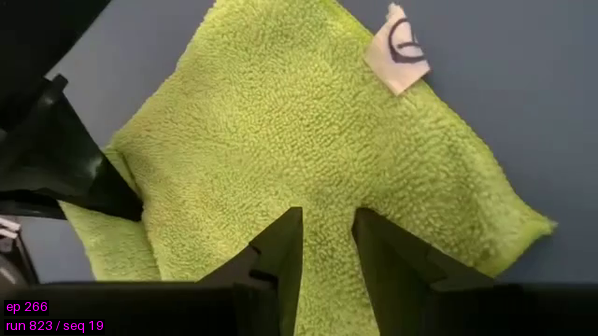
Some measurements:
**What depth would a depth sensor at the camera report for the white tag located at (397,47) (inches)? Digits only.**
4.4

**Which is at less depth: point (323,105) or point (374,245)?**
point (374,245)

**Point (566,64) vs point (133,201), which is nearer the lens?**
point (566,64)

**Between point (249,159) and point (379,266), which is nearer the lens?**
point (379,266)

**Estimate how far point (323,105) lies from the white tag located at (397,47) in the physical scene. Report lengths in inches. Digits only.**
1.4

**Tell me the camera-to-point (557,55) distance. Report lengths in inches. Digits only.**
3.9

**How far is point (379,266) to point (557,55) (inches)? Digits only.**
3.6

